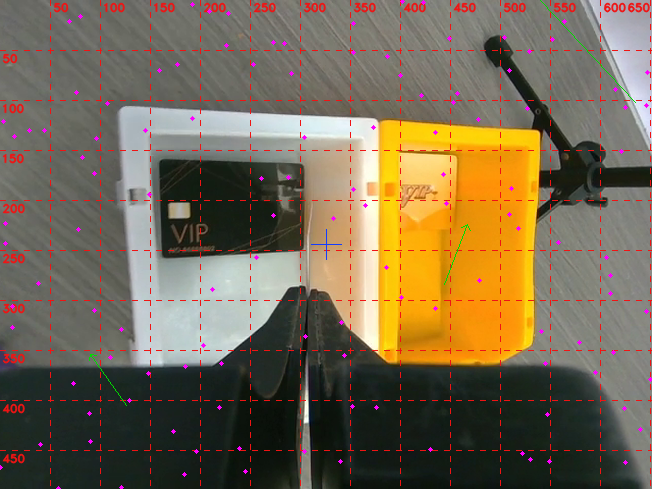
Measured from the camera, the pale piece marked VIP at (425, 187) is 12.3 inches away.
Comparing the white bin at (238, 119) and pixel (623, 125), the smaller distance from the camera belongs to the white bin at (238, 119).
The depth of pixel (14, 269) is 8.7 inches.
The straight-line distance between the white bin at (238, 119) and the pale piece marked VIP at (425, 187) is 6.5 inches.
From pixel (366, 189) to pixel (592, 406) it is 7.6 inches.
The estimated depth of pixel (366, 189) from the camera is 8.8 inches.
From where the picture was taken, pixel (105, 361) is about 9.7 inches away.
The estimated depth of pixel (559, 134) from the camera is 12.9 inches.
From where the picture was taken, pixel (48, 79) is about 8.6 inches away.
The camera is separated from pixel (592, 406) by 1.3 inches.
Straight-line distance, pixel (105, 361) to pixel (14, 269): 2.7 inches.
